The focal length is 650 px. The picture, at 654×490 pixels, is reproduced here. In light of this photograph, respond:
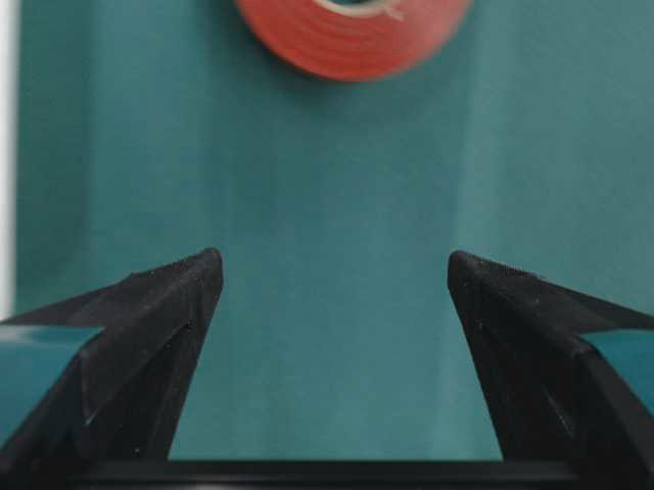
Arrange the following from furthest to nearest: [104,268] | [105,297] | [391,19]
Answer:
1. [104,268]
2. [391,19]
3. [105,297]

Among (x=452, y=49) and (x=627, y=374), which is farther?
(x=452, y=49)

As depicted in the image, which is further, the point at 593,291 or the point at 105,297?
the point at 593,291

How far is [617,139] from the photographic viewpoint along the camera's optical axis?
0.227 m

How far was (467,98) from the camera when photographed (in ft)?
0.722

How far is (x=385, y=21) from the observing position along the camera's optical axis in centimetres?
19.5

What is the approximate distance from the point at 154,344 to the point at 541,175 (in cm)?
15.7

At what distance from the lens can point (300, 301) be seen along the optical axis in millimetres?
225

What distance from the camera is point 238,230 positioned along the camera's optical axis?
8.65 inches

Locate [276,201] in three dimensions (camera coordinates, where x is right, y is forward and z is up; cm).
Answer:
(-1.3, 21.9, 1.3)

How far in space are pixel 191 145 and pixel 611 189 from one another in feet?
0.482

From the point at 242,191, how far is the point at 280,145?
0.065 feet

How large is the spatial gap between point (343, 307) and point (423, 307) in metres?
0.028

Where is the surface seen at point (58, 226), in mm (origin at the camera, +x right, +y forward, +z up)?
(-85, 213, 5)

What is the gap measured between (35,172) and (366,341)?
0.409ft

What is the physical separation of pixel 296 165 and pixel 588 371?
146 mm

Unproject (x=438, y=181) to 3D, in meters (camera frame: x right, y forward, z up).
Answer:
(0.042, 0.224, 0.021)

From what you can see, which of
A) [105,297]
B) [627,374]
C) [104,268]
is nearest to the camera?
[627,374]

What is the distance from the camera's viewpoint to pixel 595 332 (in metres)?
0.094

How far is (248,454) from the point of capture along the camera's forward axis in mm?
232

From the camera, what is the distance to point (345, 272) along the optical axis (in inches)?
8.87

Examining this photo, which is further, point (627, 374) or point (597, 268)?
point (597, 268)

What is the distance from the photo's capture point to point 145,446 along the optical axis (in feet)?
0.402
